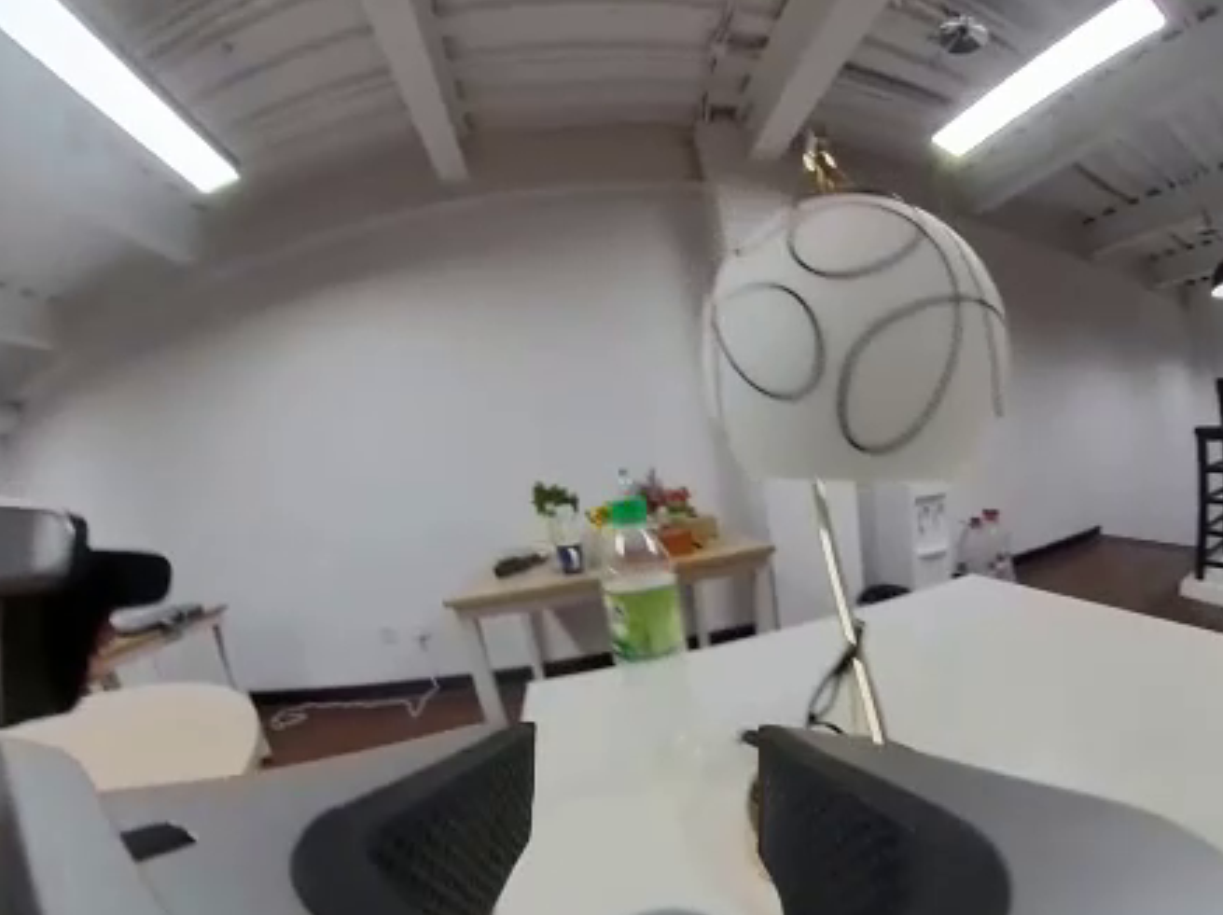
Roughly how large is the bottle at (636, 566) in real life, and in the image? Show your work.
Physical size ≈ 12.8 cm
Endpoints: (625, 500), (652, 657)
Apparent size = √((652 − 625)² + (657 − 500)²) = 159 px
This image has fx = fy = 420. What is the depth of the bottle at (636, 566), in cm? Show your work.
Depth = focal length × physical size / apparent size = 420 × 12.8 / 159 = 33.8 cm
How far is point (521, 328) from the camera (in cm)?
205.4
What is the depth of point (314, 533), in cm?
194.0
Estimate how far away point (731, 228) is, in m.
1.96
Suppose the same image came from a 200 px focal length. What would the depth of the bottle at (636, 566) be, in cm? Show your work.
Depth = focal length × physical size / apparent size = 200 × 12.8 / 159 = 16.1 cm
